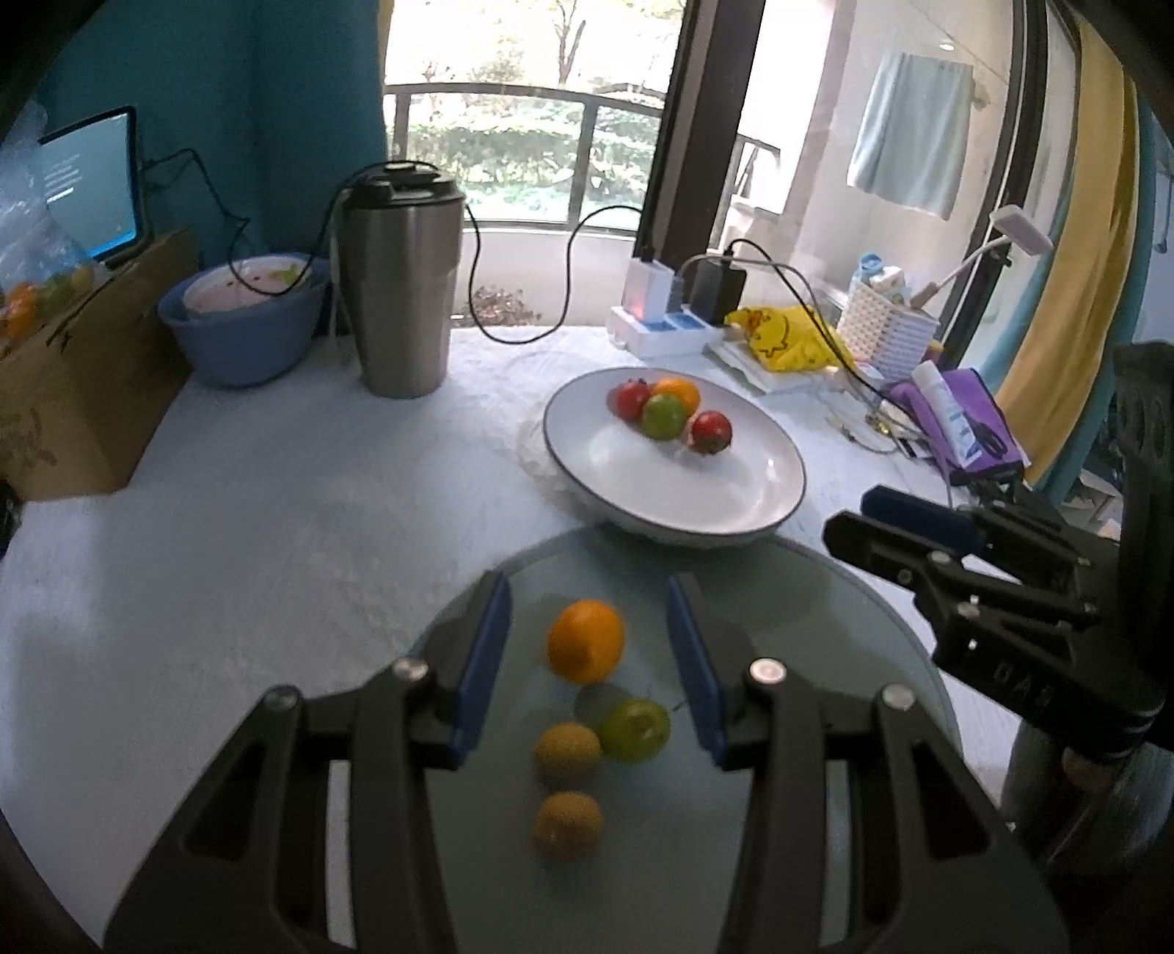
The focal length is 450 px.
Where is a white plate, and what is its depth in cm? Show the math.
Position in the image: (764, 491)
Edges: (543, 411), (800, 502)
Apparent span = sqrt((800 - 543)^2 + (502 - 411)^2) = 273 px
Physical span: about 17.2 cm
Distance from the camera = focal length * physical span / apparent span = 450 * 17.2 / 273 = 28.4 cm
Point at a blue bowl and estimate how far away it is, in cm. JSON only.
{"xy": [241, 329], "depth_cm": 24.0}
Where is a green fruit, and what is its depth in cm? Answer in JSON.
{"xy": [634, 730], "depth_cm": 14.8}
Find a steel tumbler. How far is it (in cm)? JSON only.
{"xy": [402, 288], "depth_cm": 26.2}
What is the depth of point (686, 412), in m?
0.309
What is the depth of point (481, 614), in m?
0.097
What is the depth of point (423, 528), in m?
0.236
